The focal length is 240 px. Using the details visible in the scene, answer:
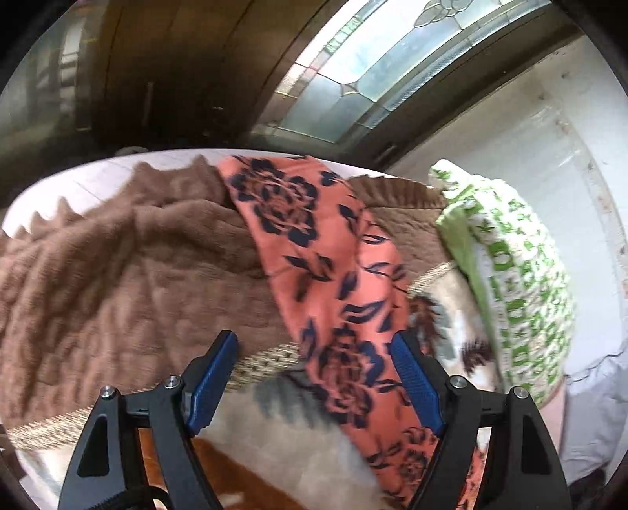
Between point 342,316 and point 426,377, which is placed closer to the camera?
point 426,377

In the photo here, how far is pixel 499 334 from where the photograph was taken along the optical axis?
1.039 ft

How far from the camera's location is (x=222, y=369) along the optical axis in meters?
0.088

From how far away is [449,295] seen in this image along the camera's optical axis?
30.9 centimetres

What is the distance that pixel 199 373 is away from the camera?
75 mm

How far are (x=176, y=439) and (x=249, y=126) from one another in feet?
2.116

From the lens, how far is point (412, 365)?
0.279ft

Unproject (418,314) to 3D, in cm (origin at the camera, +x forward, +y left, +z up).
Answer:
(24.5, -11.6, -4.9)

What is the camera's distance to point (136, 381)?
8.3 cm

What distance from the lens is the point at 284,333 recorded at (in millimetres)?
141

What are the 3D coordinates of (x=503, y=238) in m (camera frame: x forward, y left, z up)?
(0.275, -0.285, 0.047)

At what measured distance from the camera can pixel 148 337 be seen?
0.094 m

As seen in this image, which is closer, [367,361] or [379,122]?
[367,361]

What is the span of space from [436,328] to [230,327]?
24.5cm

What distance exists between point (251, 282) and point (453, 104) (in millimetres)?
860

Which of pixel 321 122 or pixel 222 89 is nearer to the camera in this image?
pixel 222 89

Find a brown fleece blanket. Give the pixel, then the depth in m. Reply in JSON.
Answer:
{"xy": [118, 255], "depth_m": 0.094}

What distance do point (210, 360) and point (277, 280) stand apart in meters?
0.064
